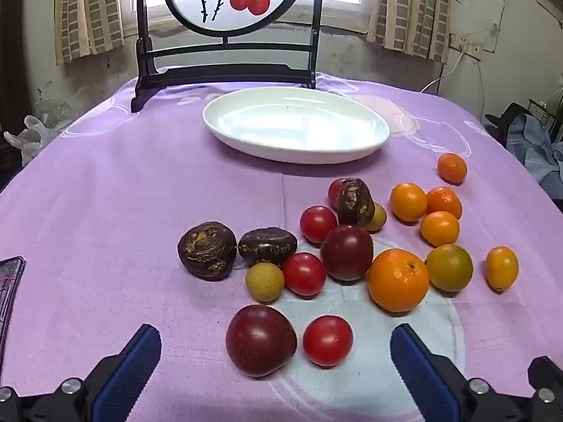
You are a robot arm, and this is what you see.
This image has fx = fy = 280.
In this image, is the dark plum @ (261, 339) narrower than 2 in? Yes
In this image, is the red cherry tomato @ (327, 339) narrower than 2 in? Yes
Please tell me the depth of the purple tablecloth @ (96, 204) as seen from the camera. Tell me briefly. In this image, the depth of the purple tablecloth @ (96, 204) is roughly 24.9 cm.
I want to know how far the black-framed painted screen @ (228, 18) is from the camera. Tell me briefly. From the lens, the black-framed painted screen @ (228, 18) is about 38.5 cm away.
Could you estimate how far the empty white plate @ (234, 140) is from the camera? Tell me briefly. The range from the camera to the empty white plate @ (234, 140) is 28.0 cm.
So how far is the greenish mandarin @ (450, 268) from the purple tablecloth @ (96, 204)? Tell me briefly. Going straight from the greenish mandarin @ (450, 268) to the purple tablecloth @ (96, 204) covers 33.3 cm.
